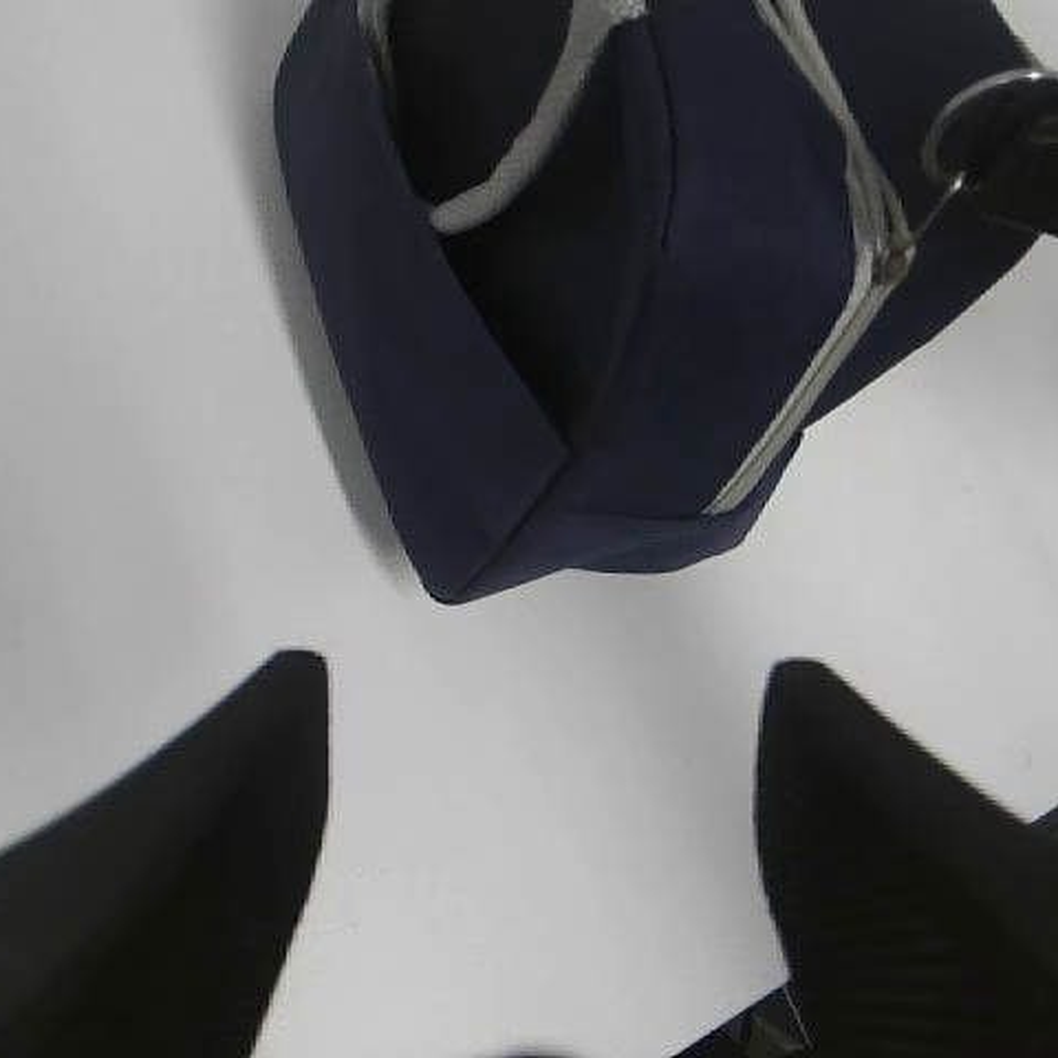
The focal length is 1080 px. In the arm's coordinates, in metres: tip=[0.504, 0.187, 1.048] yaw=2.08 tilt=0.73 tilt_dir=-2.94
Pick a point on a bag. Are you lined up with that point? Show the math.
Bag: pixel (560, 331)
Spot straight below the gripper: (330, 834)
Gap right in the image ≈ 0.037 m
Gap up in the image ≈ 0.125 m
Image right, in the arm's axes = (cos(yaw), sin(yaw)) = (cos(2.08), sin(2.08)) = (-0.487, 0.873)
Image up, in the arm's axes = (-sin(yaw), cos(yaw)) = (-0.873, -0.487)
Move = gap right × image right + gap up × image up = 0.037 × (-0.487, 0.873) + 0.125 × (-0.873, -0.487) = (-0.127, -0.029) m
Goal = tip + move = (0.504, 0.187) + (-0.127, -0.029) = (0.377, 0.158) m
Distance to move = √((-0.127)² + (-0.029)²) = 0.130 m
Lined up (within 0.02 m)? 0.130 ≥ 0.02, so no
